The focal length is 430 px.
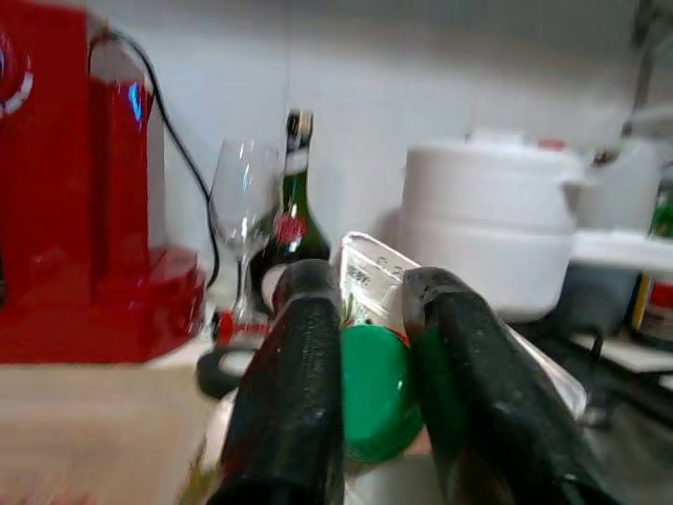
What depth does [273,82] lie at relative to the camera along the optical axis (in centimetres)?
56.6

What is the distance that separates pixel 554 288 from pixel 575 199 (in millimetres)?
90

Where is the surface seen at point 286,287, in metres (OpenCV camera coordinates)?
(-0.010, 0.008, 0.087)

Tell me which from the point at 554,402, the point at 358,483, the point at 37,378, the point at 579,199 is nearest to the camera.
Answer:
the point at 554,402

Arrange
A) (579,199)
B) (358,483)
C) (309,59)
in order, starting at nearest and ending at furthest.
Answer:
(358,483), (579,199), (309,59)

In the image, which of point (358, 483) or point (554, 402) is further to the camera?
point (358, 483)

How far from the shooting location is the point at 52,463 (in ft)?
0.758

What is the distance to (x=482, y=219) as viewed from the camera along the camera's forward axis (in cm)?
40.4

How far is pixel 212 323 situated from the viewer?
0.434 meters

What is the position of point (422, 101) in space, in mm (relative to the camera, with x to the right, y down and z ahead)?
(125, -216, 622)

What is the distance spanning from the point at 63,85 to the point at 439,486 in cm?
37.3

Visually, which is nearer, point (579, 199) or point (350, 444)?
point (350, 444)

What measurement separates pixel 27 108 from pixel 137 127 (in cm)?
8.1

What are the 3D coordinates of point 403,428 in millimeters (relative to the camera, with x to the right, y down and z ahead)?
(12, 34, 80)

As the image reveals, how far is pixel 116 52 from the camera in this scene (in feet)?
1.220

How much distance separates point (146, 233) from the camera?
1.322ft

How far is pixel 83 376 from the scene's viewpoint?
1.099 feet

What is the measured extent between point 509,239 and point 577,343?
6.64 inches

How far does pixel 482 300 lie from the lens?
0.080 metres

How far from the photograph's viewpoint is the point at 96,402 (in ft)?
0.977

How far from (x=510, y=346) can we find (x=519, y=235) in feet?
1.194

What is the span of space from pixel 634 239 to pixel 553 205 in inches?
4.18

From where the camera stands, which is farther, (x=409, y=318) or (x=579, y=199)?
(x=579, y=199)
